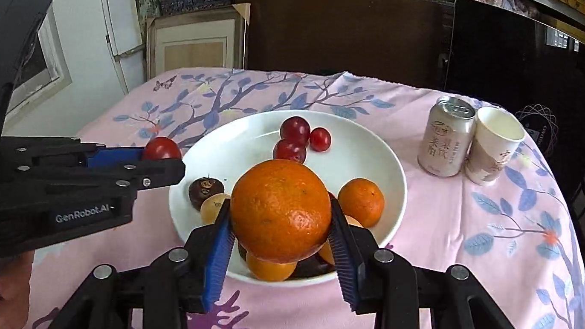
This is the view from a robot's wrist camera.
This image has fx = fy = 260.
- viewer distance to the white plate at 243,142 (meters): 0.36
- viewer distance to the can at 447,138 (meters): 0.26
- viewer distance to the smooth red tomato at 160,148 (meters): 0.17
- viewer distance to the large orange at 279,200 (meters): 0.10
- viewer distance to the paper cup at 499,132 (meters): 0.24
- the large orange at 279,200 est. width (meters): 0.04
